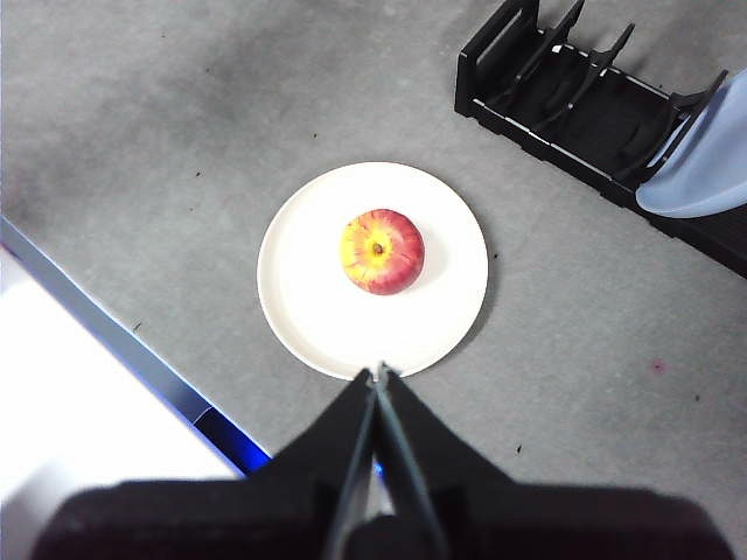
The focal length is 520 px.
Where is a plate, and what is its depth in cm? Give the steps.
Location: (343, 329)
Edge pixels: (256, 276), (487, 262)
Apparent size = √((487 - 256)² + (276 - 262)²) = 231 px
Actual size ≈ 20.1 cm
Depth = focal length × actual size / apparent size = 520 × 20.1 / 231 = 45.2 cm
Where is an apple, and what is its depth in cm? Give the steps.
Location: (382, 251)
Edge pixels: (382, 209), (382, 294)
Apparent size = 294 - 209 = 85 px
Actual size ≈ 7.0 cm
Depth = focal length × actual size / apparent size = 520 × 7.0 / 85 = 42.8 cm
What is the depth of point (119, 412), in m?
0.459
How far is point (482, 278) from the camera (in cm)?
44.6
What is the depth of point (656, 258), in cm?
46.1
